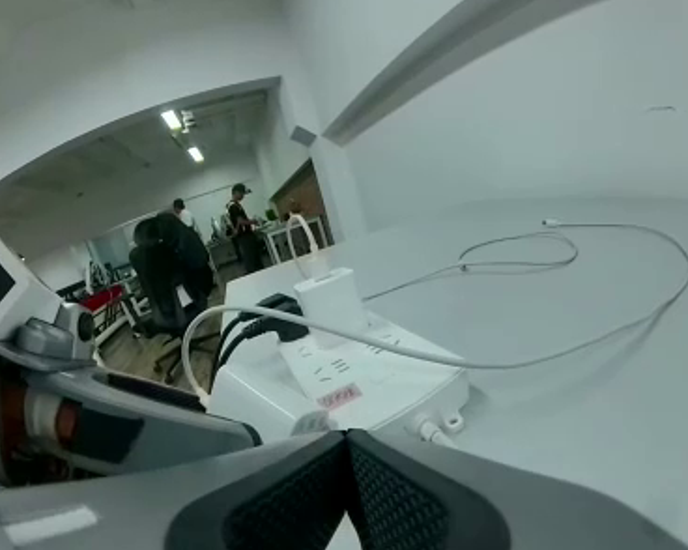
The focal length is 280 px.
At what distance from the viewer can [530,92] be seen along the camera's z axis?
0.805 m

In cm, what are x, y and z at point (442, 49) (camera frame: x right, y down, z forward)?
(44.4, -106.1, 108.1)

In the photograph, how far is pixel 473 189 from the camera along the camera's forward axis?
124.5cm

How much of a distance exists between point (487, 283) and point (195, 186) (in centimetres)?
568.4

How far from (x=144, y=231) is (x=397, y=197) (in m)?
1.797

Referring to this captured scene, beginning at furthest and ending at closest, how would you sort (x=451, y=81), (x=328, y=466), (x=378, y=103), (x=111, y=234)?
(x=111, y=234)
(x=378, y=103)
(x=451, y=81)
(x=328, y=466)

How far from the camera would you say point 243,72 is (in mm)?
2258

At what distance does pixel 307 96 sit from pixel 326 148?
55.7cm

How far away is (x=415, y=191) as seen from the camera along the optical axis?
5.646 ft

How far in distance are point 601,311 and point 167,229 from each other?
7.324 feet

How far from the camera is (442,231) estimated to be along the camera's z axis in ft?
2.185

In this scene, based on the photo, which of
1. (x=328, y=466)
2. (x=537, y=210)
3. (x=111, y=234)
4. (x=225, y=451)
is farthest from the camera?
(x=111, y=234)

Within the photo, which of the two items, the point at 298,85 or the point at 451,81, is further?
the point at 298,85

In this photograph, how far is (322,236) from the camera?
430.9 cm

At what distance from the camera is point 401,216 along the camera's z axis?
1997 millimetres

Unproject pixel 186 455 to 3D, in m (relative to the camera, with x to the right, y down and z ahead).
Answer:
(-0.071, 0.078, 0.101)

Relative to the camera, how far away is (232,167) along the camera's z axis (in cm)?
495.2

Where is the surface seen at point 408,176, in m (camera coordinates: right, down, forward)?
(0.411, -0.638, 1.741)

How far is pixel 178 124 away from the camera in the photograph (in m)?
3.904

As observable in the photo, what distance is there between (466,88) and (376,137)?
37.55 inches

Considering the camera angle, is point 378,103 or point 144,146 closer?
point 378,103

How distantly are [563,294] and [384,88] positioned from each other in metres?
1.784

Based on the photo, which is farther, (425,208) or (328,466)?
(425,208)
